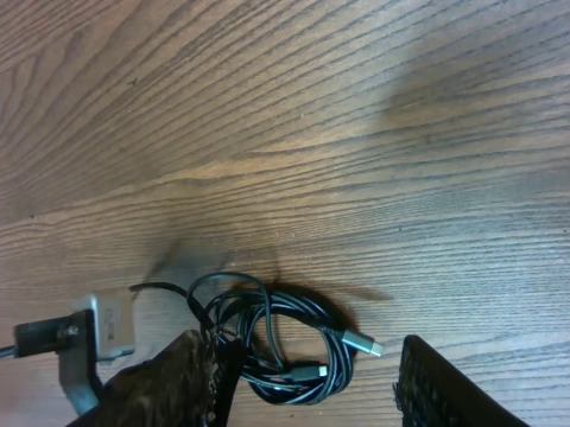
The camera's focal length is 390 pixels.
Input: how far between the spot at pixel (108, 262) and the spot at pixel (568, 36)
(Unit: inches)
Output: The straight-line distance between the spot at pixel (108, 262) and the spot at pixel (568, 36) is 15.5 in.
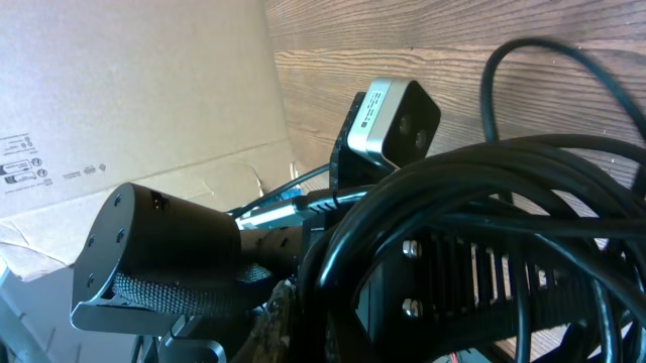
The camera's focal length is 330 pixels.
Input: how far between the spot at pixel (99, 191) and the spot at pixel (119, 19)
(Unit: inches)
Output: The straight-line distance between the spot at pixel (99, 191) and the spot at pixel (119, 19) is 14.2 in.
